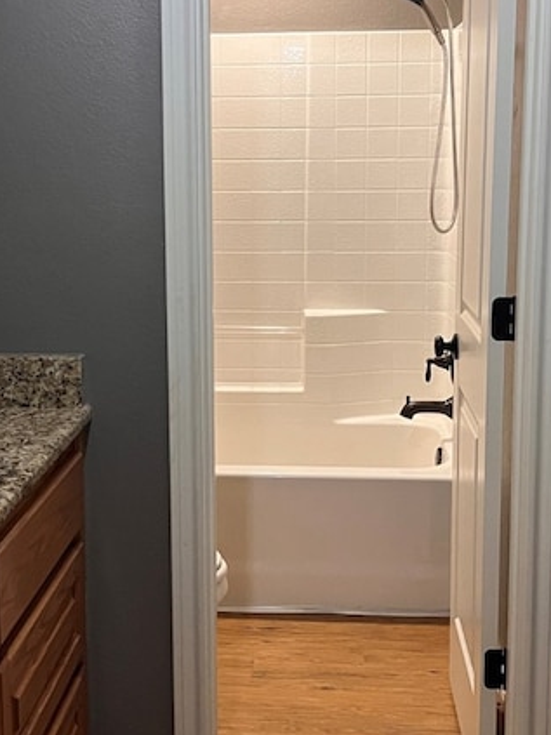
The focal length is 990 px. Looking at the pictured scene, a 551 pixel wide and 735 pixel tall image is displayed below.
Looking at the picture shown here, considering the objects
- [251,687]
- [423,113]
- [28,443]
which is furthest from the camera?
[423,113]

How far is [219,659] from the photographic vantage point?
296 cm

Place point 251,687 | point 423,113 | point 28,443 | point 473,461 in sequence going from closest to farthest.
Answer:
point 28,443, point 473,461, point 251,687, point 423,113

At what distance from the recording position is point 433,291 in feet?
12.2

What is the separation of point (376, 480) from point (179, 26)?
166cm

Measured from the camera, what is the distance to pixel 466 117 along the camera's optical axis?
240 centimetres

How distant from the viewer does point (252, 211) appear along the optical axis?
145 inches

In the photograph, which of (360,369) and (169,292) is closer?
(169,292)

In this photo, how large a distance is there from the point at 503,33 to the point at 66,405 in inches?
44.9

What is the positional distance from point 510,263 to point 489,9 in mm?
529

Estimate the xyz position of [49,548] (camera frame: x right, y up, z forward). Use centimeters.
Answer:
(-40, -31, 174)

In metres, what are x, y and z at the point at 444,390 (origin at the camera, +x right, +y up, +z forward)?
(0.63, -0.08, 3.77)

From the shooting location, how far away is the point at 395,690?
2.79 meters

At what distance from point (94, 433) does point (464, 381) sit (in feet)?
3.06

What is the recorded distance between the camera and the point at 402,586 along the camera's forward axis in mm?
3195

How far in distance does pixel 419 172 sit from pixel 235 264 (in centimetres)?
76

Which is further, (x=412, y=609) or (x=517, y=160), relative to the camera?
(x=412, y=609)

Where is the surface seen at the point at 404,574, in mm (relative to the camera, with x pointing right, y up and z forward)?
(403, -647, 3183)

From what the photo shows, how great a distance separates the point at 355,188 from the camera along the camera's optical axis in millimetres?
3660

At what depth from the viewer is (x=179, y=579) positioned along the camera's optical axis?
205cm

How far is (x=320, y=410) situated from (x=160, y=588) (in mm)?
1776

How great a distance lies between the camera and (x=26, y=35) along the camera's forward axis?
74.3 inches

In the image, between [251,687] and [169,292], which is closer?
[169,292]
